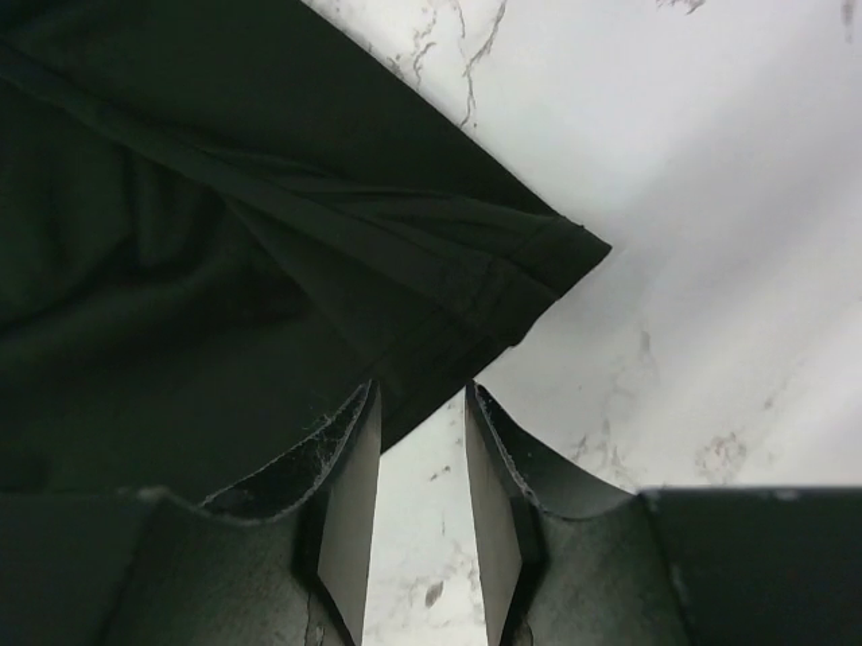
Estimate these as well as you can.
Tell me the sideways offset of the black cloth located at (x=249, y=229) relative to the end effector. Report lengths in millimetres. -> 54 to the left
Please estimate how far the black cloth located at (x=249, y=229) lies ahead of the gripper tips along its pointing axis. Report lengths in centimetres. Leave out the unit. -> 5.0
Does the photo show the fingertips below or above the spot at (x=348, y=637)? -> above
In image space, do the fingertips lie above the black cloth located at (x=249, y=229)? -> no
